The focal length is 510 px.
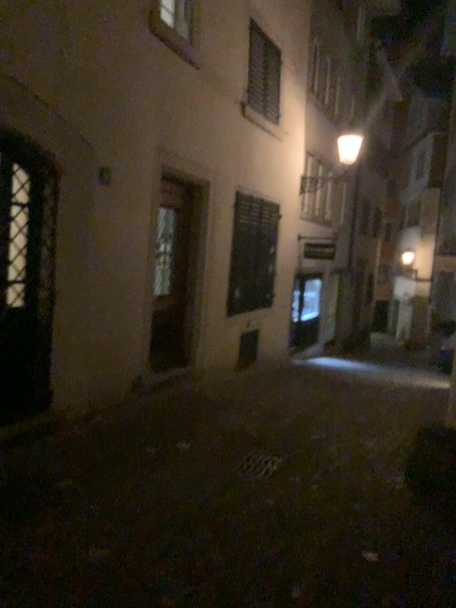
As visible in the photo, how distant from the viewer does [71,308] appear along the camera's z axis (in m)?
4.77

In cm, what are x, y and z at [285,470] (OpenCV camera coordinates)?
(49, 147, 437)

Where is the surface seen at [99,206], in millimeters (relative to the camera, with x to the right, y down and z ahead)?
(-1222, -870, 4918)

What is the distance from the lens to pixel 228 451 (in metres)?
4.75

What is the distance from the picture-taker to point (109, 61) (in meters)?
4.69

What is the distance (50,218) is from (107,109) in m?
1.17

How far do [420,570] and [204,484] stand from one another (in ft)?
5.38

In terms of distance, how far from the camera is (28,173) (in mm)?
4320

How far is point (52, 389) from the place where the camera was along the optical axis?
4.71 metres

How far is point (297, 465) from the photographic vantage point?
450 centimetres

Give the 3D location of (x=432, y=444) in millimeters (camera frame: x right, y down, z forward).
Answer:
(1588, 1136, 3967)

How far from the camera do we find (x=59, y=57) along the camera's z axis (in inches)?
164

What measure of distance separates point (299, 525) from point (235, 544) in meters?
0.51

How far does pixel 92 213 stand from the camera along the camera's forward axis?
191 inches

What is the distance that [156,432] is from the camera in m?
4.87

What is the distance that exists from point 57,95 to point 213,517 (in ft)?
11.5
